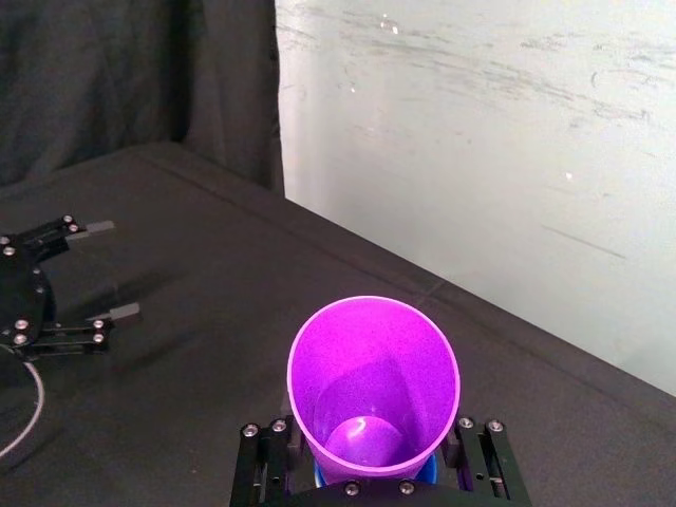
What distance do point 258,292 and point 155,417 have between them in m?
0.161

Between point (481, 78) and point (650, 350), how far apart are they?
18.59 inches

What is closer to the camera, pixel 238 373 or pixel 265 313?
pixel 238 373

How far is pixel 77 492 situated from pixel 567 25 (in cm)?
67.3

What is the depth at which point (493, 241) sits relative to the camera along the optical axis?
0.711 metres

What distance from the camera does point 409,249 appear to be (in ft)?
2.830

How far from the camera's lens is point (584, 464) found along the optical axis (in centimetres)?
31.1

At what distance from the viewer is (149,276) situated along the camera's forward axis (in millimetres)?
467

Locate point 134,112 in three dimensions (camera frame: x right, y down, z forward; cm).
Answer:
(-35.2, -25.1, 70.1)

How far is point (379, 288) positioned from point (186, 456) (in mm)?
245

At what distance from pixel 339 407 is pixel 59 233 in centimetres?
25.4

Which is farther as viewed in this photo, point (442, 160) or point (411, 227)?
point (411, 227)

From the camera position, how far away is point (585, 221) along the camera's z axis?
0.589 metres

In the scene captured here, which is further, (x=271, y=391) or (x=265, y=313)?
(x=265, y=313)

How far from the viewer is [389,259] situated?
495 mm

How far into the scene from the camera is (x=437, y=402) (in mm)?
165

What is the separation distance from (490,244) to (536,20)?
34.1cm

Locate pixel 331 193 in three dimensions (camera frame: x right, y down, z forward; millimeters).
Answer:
(-25, -151, 950)

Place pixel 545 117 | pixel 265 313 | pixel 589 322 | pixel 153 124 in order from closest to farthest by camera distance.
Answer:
pixel 265 313
pixel 545 117
pixel 589 322
pixel 153 124

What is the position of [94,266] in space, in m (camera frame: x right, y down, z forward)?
(-0.286, 0.008, 0.478)

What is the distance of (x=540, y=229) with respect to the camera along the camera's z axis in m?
0.643

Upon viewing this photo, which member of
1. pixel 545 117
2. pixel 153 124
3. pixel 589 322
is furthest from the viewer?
pixel 153 124

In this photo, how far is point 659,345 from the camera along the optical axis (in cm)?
59.9
